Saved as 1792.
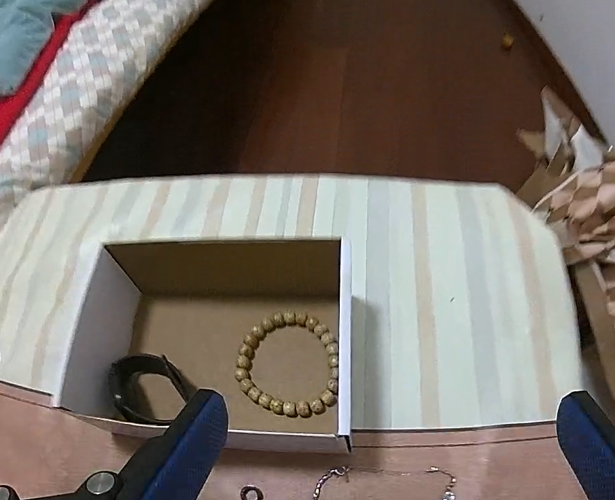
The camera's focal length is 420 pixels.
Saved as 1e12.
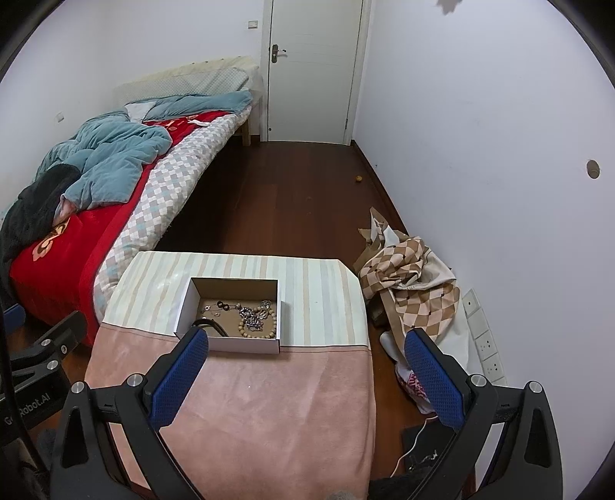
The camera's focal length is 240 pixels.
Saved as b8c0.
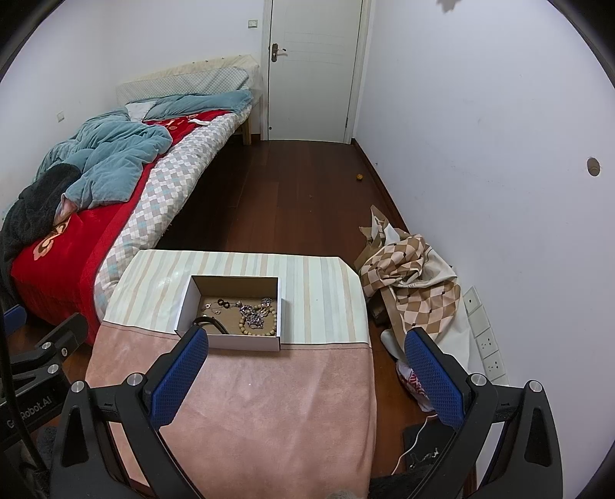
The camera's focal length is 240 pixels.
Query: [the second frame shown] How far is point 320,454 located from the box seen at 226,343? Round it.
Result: The 3D distance between point 320,454 and the box seen at 226,343 comes to 24 centimeters.
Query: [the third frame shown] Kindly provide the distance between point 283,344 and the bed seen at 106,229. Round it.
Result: Measured point to point, point 283,344 and the bed seen at 106,229 are 59 centimeters apart.
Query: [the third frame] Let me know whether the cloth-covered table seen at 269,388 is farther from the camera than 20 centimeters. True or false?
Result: True
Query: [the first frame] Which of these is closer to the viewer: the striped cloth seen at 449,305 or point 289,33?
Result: In the comparison between the striped cloth seen at 449,305 and point 289,33, the closer to the camera is the striped cloth seen at 449,305.
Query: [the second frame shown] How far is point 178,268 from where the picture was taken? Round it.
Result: Measured from the camera, point 178,268 is 51 centimeters away.
